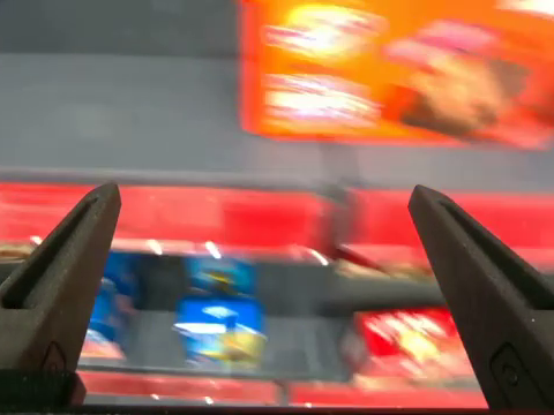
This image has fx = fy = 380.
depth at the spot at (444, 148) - 262 mm
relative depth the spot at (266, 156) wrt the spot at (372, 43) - 35 mm
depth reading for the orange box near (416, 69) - 225 mm
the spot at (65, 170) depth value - 228 mm
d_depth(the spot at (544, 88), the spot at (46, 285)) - 159 mm
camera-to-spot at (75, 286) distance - 84 mm
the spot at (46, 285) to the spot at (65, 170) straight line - 177 mm
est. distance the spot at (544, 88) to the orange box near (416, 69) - 78 mm
